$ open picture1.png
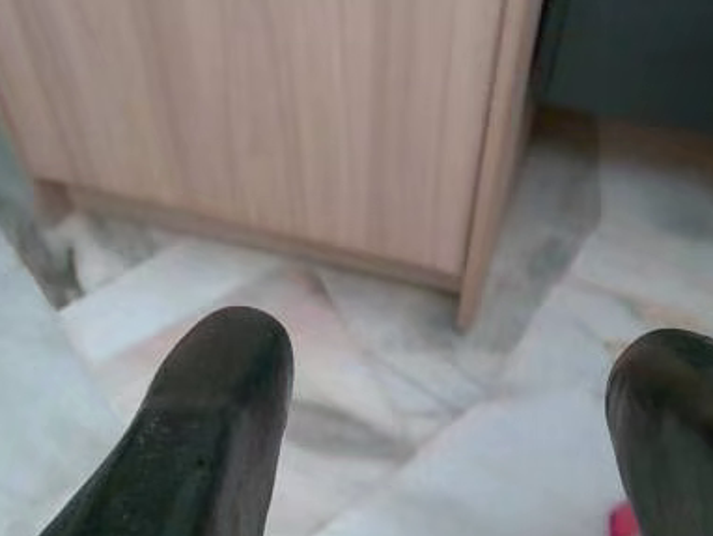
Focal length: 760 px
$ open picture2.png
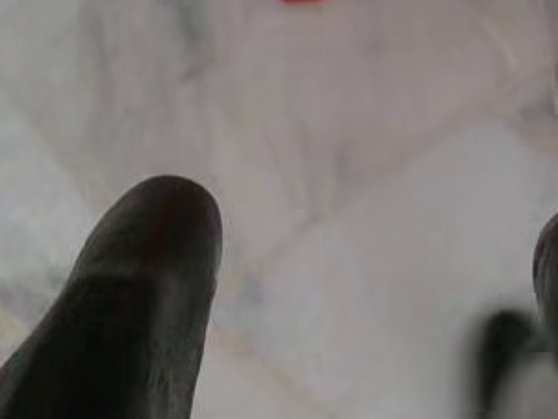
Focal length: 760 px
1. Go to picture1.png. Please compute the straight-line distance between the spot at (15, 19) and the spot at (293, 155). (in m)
~0.305 meters.
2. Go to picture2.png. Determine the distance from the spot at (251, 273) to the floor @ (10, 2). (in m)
~0.323 meters.
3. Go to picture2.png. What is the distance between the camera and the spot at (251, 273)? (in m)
~0.646 meters.
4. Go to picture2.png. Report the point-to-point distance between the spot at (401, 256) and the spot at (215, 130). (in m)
~0.193 meters.
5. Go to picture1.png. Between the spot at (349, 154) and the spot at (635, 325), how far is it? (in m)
~0.407 meters.
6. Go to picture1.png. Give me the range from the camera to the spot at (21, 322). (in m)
~0.899 meters.
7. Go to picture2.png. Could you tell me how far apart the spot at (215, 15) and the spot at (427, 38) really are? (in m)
~0.185 meters.
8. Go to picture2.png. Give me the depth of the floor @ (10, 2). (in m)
~0.683 meters.
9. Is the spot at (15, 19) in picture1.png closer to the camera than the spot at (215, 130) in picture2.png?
No.
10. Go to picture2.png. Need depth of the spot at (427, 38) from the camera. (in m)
~0.643 meters.
